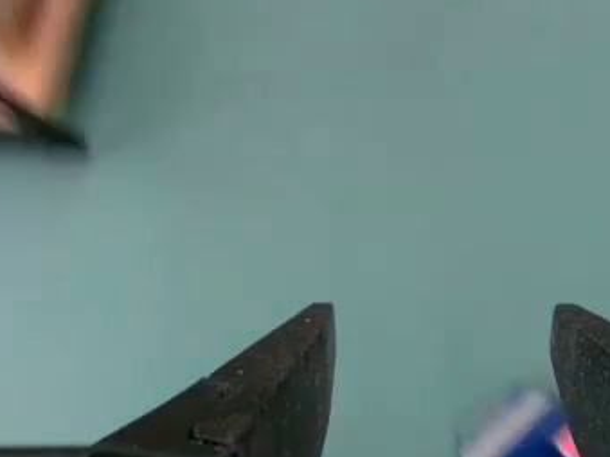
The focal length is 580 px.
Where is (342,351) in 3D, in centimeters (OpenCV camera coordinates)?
(2.1, 6.5, 31.0)

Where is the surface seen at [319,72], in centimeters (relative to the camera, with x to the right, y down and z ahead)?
(1.0, -9.3, 35.3)

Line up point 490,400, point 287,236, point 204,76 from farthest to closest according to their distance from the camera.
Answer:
point 204,76 > point 287,236 > point 490,400

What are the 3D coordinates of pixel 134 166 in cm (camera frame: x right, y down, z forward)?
(-9.9, -3.7, 36.2)

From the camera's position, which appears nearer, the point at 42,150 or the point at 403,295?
the point at 403,295

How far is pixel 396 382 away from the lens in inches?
11.83

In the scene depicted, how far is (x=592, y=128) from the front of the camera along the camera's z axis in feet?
1.016

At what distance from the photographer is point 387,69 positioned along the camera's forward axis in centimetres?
34.5

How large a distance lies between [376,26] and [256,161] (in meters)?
0.111

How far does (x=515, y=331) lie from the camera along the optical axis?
0.963 ft

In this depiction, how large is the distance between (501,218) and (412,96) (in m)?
0.089

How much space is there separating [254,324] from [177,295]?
4.7cm

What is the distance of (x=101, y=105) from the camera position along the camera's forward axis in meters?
0.376

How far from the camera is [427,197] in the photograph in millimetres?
321

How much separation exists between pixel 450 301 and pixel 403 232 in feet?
0.149

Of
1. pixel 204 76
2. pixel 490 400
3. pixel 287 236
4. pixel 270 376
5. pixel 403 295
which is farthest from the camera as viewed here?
pixel 204 76

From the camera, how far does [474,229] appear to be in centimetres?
31.1

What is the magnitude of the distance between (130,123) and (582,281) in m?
0.277

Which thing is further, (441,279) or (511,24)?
(511,24)

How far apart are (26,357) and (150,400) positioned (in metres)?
0.077

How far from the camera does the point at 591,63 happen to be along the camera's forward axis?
31.9 cm

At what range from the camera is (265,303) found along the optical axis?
1.069 feet

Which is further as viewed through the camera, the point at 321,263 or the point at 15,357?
the point at 15,357
